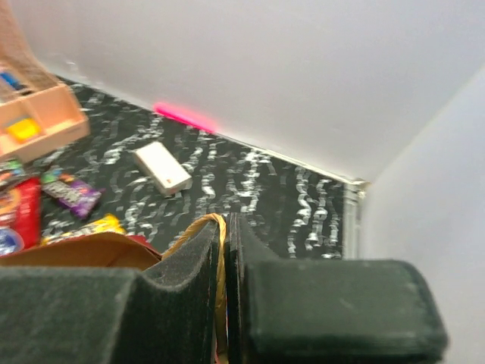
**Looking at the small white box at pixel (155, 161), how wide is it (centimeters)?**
~5.9 cm

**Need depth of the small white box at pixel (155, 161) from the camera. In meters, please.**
~0.604 m

